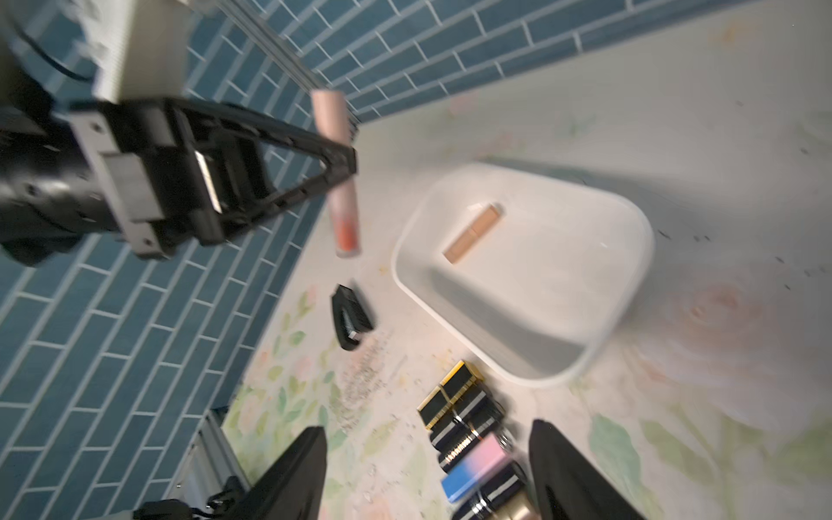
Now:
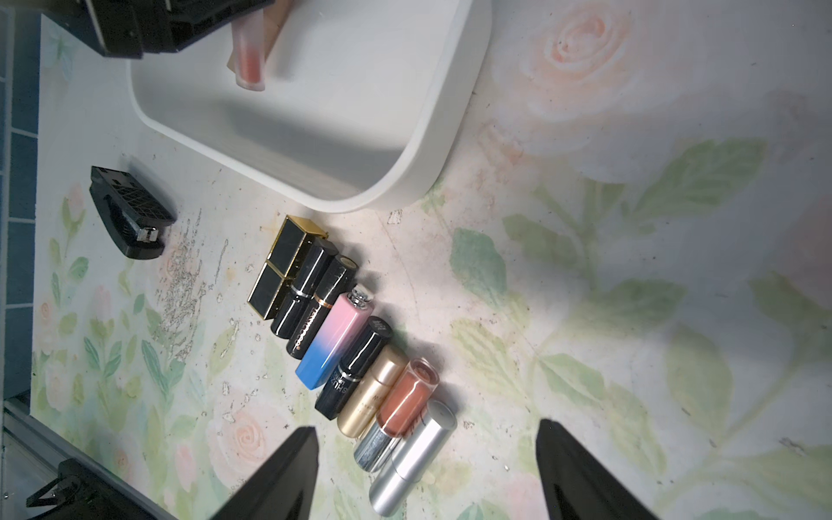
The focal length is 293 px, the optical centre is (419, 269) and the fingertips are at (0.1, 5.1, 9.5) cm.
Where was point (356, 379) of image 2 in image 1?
[490, 510]
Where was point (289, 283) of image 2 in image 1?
[452, 407]
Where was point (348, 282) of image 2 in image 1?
[497, 424]
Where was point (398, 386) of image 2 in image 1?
out of view
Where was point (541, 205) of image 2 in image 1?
[677, 421]
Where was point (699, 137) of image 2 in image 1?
out of view
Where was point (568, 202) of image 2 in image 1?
[704, 427]
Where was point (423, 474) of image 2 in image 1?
out of view
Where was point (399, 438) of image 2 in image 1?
out of view
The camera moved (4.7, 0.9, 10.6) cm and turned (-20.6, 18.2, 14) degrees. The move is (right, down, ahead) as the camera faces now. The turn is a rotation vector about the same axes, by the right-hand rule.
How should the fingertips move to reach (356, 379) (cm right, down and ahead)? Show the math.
Match in image 1: (490, 510)
Lens distortion: small
With the camera's turn undone = (490, 510) rotated by (20.6, -18.2, -14) degrees = (424, 355)
Shift in x = 424 − 356 = 68 px
Pixels from centre = 424 − 419 = 5 px
Depth = (focal length × move right − pixels from centre × move ahead) ÷ shift = (293 × 4.7 − 5 × 10.6) ÷ 68 = (1377.1 − 53) ÷ 68 = 1324.1 ÷ 68 = 19.5 cm
Right of the camera ≈ -4.2 cm
Down from the camera ≈ 6.9 cm
Offset = (right, down, depth) − fingertips = (-4.2, 6.9, 19.5) − (0.1, 5.1, 9.5) = (-4.3, 1.8, 10.0) cm
Would closing now pinch that exact spot? no
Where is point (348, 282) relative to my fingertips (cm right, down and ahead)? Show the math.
Match in image 1: (497, 424)
Lens distortion: small
With the camera's turn undone = (497, 424) rotated by (20.6, -18.2, -14) degrees = (417, 294)
Shift in x = 417 − 348 = 69 px
Pixels from centre = 417 − 419 = -2 px
Depth = (focal length × move right − pixels from centre × move ahead) ÷ shift = (293 × 4.7 − (-2) × 10.6) ÷ 69 = (1377.1 − (-21.2)) ÷ 69 = 1398.3 ÷ 69 = 20.3 cm
Right of the camera = (x − centre x) × depth ÷ focal length = (348 − 419) × 20.3 ÷ 293 = -4.9 cm
Down from the camera = (y − centre y) × depth ÷ focal length = (282 − 269) × 20.3 ÷ 293 = 0.9 cm
Offset = (right, down, depth) − fingertips = (-4.9, 0.9, 20.3) − (0.1, 5.1, 9.5) = (-5.0, -4.2, 10.8) cm
Would closing now pinch that exact spot? no
